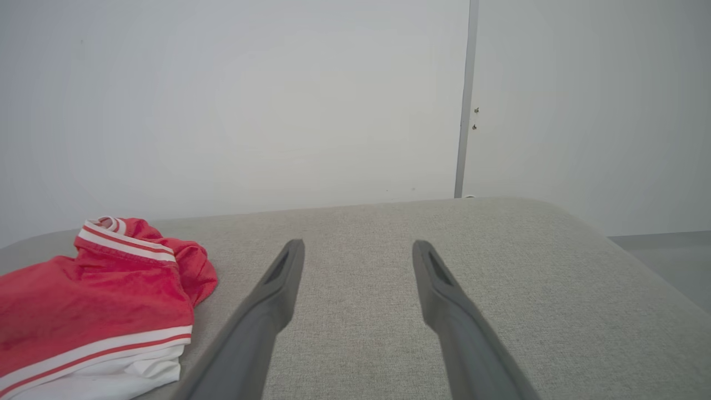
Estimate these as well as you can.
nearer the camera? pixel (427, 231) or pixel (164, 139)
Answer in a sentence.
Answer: Pixel (427, 231) is closer.
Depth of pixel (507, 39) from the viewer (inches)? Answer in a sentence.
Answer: It's about 22 inches away.
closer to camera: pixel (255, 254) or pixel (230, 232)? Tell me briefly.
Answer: Pixel (255, 254), I think.
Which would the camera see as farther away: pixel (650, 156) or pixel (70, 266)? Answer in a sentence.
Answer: I think pixel (650, 156).
